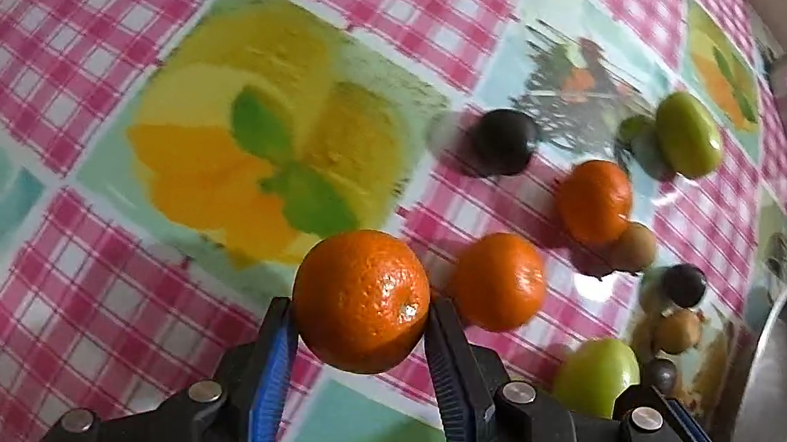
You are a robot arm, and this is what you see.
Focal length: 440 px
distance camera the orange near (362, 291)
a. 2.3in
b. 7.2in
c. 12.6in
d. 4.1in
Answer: d. 4.1in
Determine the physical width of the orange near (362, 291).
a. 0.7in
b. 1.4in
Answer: b. 1.4in
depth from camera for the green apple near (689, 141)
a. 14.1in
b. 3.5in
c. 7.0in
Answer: c. 7.0in
